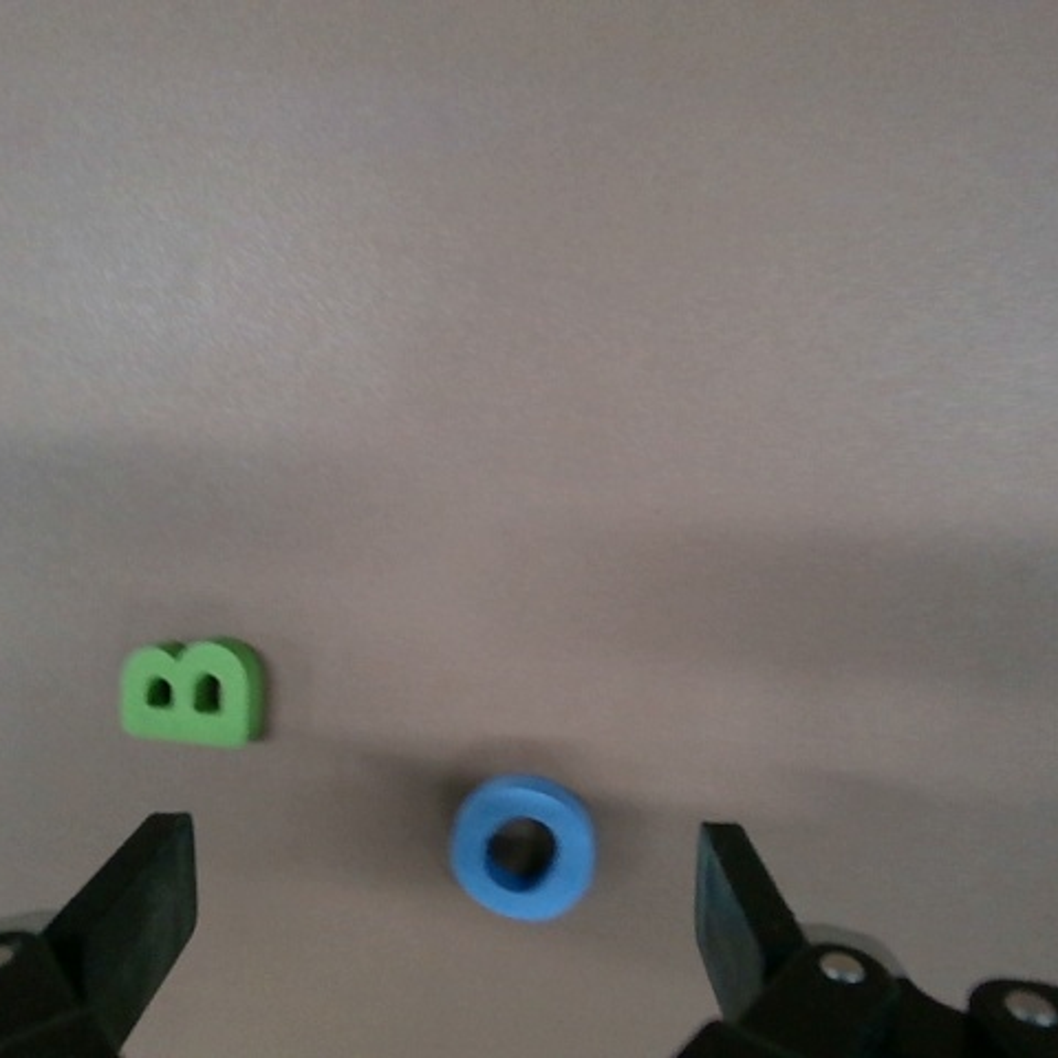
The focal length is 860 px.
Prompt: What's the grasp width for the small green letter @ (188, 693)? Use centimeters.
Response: Around 2.4cm.

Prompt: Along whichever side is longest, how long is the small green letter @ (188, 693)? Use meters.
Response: Around 0.035m.

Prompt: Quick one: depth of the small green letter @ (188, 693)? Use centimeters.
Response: Around 20.3cm.

